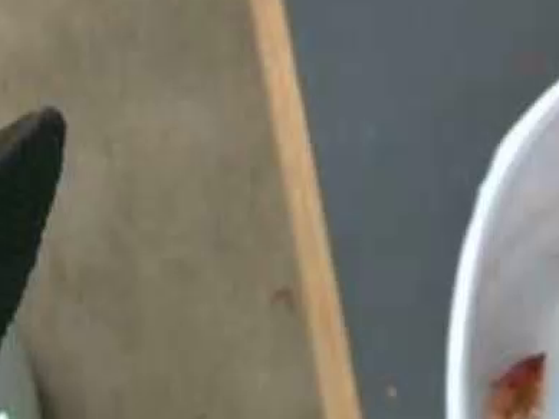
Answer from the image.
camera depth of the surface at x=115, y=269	113 centimeters
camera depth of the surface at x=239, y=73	121 centimeters
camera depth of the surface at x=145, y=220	115 centimeters
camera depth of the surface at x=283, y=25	38 centimeters
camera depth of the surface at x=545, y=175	32 centimeters
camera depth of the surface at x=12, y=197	10 centimeters
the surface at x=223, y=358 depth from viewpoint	111 centimeters
